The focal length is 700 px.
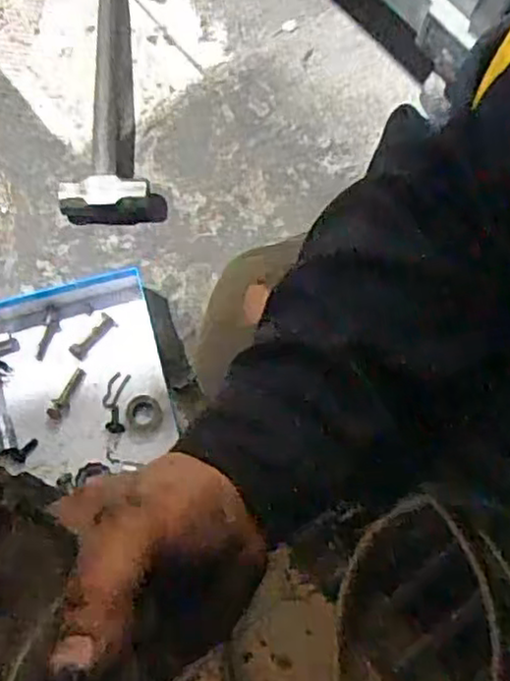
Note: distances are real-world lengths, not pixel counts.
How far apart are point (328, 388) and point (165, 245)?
53.6cm

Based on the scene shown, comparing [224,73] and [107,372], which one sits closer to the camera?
[107,372]

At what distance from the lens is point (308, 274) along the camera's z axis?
37.0 cm

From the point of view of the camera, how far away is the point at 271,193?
2.938 feet

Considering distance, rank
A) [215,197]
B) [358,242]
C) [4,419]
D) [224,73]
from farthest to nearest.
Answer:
[224,73] → [215,197] → [4,419] → [358,242]

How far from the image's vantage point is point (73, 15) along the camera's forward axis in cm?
99.7

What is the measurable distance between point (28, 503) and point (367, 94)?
67.5 centimetres

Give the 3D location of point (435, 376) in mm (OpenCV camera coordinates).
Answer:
(87, 17, 350)

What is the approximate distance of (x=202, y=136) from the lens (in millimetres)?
929

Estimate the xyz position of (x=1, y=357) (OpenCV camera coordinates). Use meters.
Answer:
(-0.294, 0.020, 0.794)

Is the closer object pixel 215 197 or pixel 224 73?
pixel 215 197

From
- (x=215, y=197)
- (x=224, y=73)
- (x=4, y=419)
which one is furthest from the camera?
(x=224, y=73)

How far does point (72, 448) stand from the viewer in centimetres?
76.9

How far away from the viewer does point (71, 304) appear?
813mm

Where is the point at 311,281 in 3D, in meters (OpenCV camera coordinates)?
(0.029, -0.031, 0.371)

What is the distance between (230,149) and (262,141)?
44 millimetres

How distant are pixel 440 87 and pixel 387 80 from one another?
124 millimetres

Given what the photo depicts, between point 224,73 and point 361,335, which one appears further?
point 224,73

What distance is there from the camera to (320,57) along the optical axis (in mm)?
976

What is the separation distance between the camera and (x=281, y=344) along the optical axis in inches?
14.60

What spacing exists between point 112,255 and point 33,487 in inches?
11.41

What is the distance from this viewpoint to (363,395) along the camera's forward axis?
35.5cm

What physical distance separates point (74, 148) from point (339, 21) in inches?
16.95
